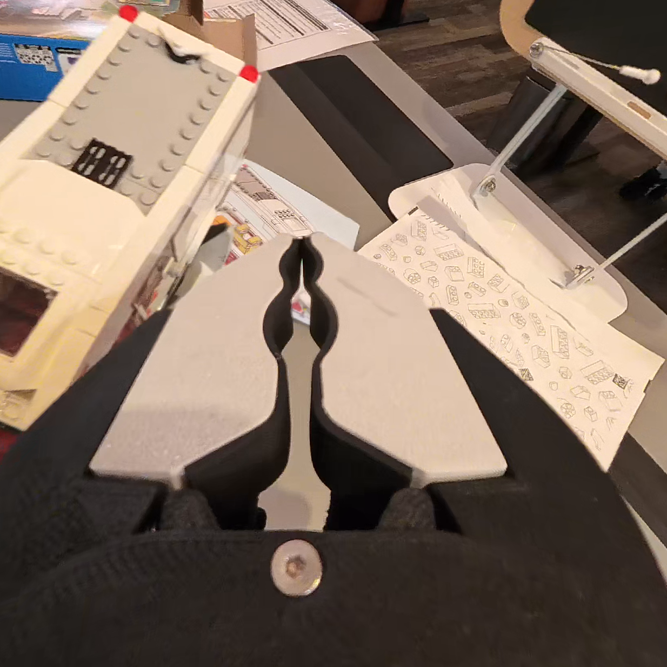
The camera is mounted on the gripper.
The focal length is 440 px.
Of point (456, 11) and point (13, 292), the one in front from the camera's view is point (13, 292).
The depth of point (346, 382) is 8.1 centimetres.
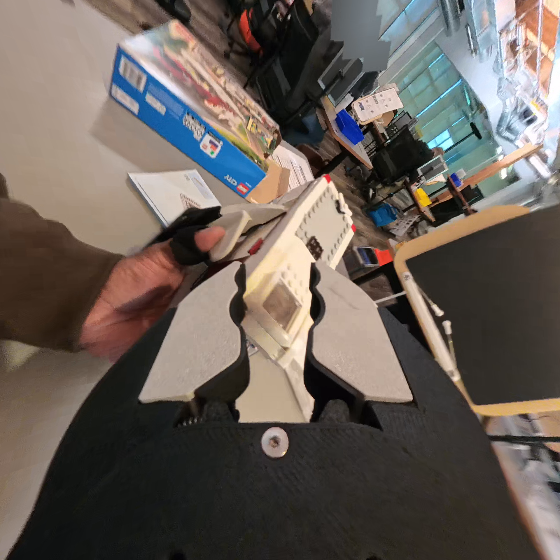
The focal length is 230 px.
Of point (533, 433) and point (224, 151), the one in front from the camera's view is point (224, 151).
The depth of point (311, 259) is 18.2 centimetres.
